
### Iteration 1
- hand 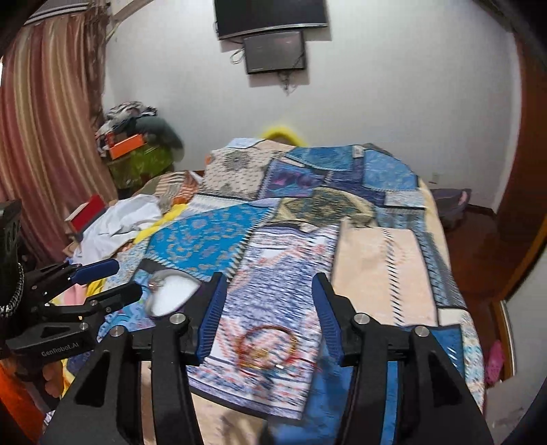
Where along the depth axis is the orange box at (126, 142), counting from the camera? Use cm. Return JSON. {"value_cm": 124.1}

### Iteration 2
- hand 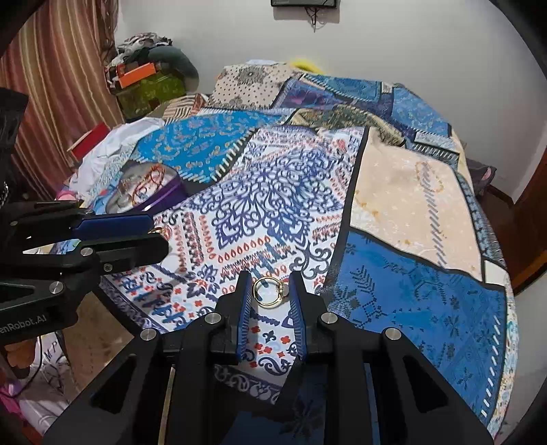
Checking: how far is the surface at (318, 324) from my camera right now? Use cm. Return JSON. {"value_cm": 7.6}
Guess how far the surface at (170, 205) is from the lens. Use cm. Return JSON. {"value_cm": 22.2}
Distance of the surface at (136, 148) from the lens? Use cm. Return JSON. {"value_cm": 31.7}
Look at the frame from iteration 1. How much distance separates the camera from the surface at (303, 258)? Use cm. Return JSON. {"value_cm": 29.6}
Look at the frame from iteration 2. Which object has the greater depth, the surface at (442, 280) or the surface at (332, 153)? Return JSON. {"value": "surface at (332, 153)"}
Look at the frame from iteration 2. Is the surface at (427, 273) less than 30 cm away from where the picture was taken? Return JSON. {"value": true}
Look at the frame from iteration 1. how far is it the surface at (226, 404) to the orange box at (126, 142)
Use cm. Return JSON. {"value_cm": 168.9}
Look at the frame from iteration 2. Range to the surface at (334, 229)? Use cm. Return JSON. {"value_cm": 14.8}
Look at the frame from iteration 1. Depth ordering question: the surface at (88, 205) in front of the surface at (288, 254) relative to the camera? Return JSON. {"value": false}
